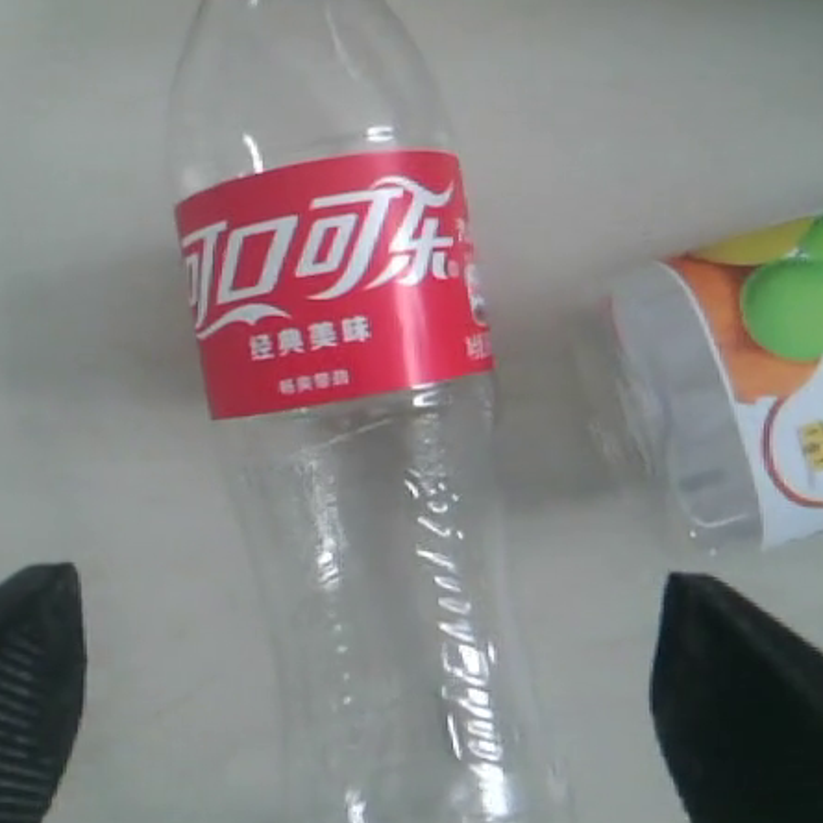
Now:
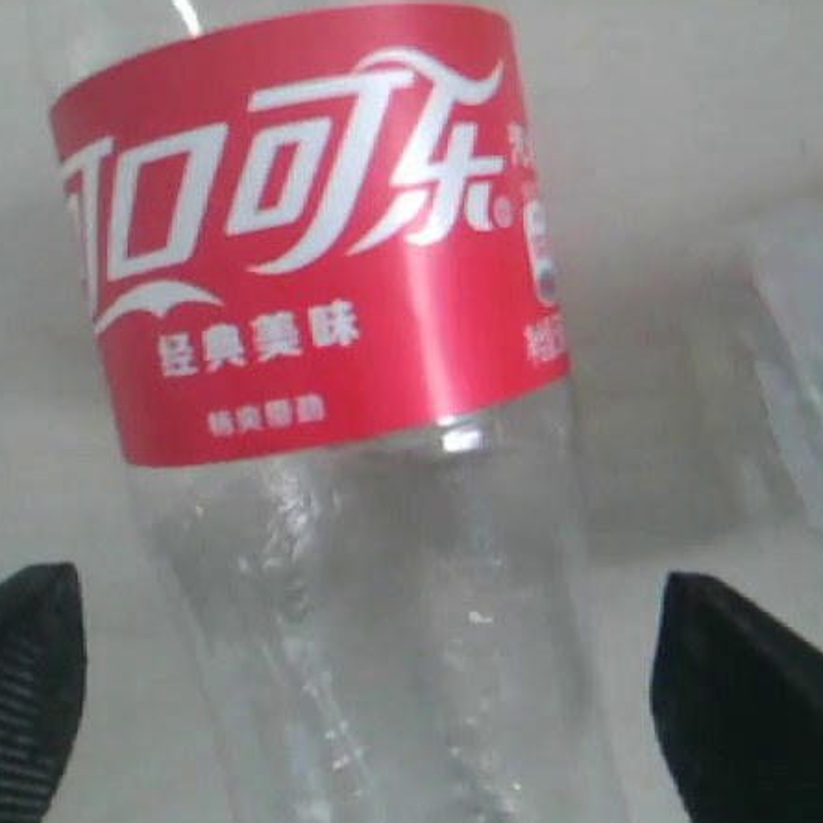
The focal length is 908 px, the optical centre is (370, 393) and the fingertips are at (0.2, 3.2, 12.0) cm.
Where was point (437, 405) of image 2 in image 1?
[412, 378]
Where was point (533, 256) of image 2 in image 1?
[471, 295]
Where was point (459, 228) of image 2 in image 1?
[428, 277]
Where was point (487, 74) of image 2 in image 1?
[444, 190]
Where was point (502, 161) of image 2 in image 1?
[452, 240]
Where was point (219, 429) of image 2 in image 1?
[286, 390]
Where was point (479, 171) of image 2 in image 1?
[439, 244]
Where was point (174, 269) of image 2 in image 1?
[262, 297]
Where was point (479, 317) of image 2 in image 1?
[439, 328]
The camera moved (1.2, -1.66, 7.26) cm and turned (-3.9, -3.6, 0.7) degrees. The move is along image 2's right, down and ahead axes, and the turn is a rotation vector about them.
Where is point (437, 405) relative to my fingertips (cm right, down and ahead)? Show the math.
Same point in image 1: (412, 378)
Lens distortion: small
With the camera's turn undone = (412, 378) rotated by (3.9, 3.6, -0.7) degrees = (469, 315)
Disparity in y = 315 − 405 = -90 px
Pixels from centre = 315 − 393 = -78 px
Depth = (focal length × move down − pixels from centre × move ahead) ÷ disparity = (908 × (-1.66) − (-78) × 7.26) ÷ (-90) = (-1507.28 − (-566.28)) ÷ (-90) = -941 ÷ (-90) = 10.5 cm
Right of the camera = (x − centre x) × depth ÷ focal length = (437 − 370) × 10.5 ÷ 908 = 0.8 cm
Down from the camera = (y − centre y) × depth ÷ focal length = (405 − 393) × 10.5 ÷ 908 = 0.1 cm
Offset = (right, down, depth) − fingertips = (0.8, 0.1, 10.5) − (0.2, 3.2, 12.0) = (0.6, -3.1, -1.5) cm
Between the fingers? no
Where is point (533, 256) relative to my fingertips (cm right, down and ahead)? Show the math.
Same point in image 1: (471, 295)
Lens distortion: small
With the camera's turn undone = (471, 295) rotated by (3.9, 3.6, -0.7) degrees = (529, 229)
Disparity in y = 229 − 256 = -27 px
Pixels from centre = 229 − 393 = -164 px
Depth = (focal length × move down − pixels from centre × move ahead) ÷ disparity = (908 × (-1.66) − (-164) × 7.26) ÷ (-27) = (-1507.28 − (-1190.64)) ÷ (-27) = -316.64 ÷ (-27) = 11.7 cm
Right of the camera = (x − centre x) × depth ÷ focal length = (533 − 370) × 11.7 ÷ 908 = 2.1 cm
Down from the camera = (y − centre y) × depth ÷ focal length = (256 − 393) × 11.7 ÷ 908 = -1.8 cm
Offset = (right, down, depth) − fingertips = (2.1, -1.8, 11.7) − (0.2, 3.2, 12.0) = (1.9, -5.0, -0.3) cm
Between the fingers? no
